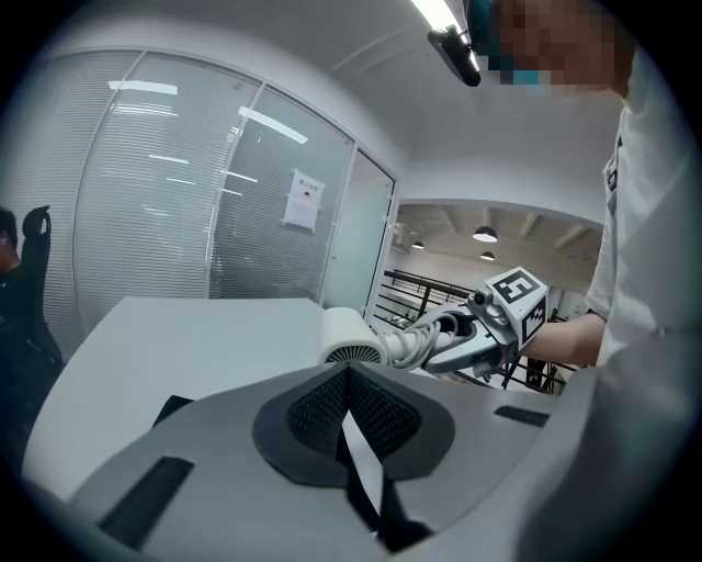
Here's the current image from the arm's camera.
Of the spot at pixel (408, 133) and the spot at pixel (226, 290), which has the smaller depth? Answer in a sentence. That's the spot at pixel (226, 290).
By what amount is the spot at pixel (446, 267) deeper than the spot at pixel (304, 311)? I need it in feet. Tell me briefly. by 13.2 ft
Less than 7 ft between the lens and the spot at pixel (234, 255)? Yes
How far from the camera would you say the spot at pixel (400, 135) is? I need it in feet. Answer in a sentence. Its depth is about 6.6 ft.
Work out how far the spot at pixel (406, 152) is from the camera's viewpoint. I need it in feet. Tell me briefly. About 7.2 ft from the camera.
